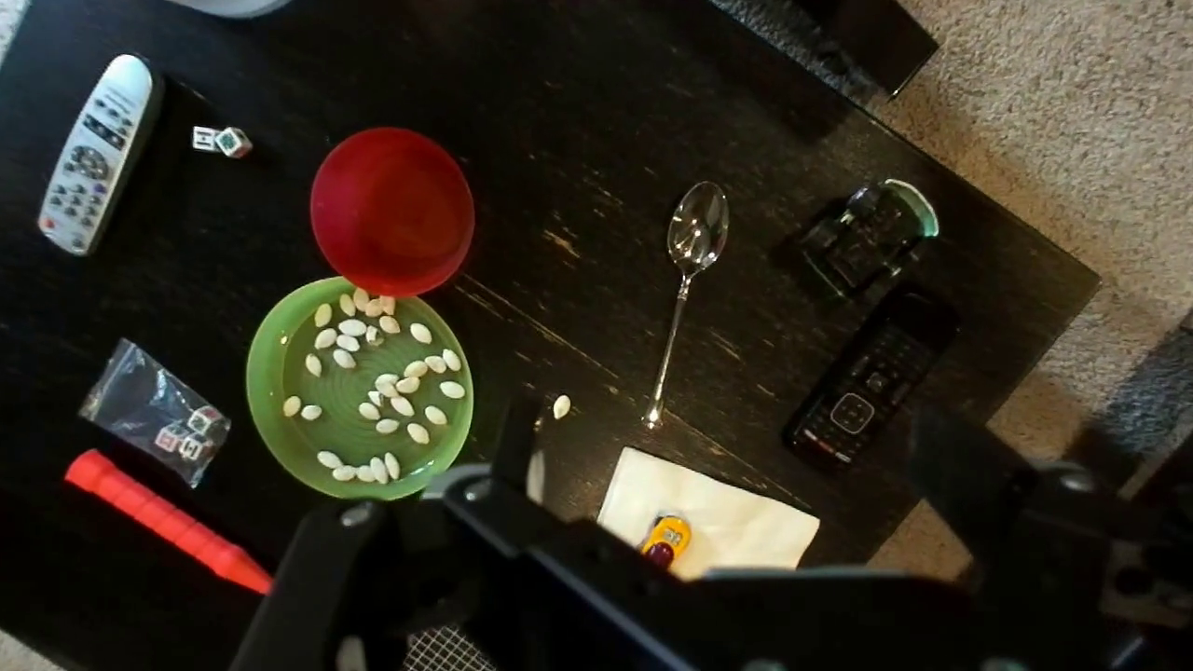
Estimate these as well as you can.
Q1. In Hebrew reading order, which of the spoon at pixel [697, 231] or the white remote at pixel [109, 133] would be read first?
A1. the spoon

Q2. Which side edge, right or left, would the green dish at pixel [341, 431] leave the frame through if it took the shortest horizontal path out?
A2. left

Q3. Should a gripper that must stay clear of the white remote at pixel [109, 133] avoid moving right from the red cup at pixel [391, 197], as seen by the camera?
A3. no

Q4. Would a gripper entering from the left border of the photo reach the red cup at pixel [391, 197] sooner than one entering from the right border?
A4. yes

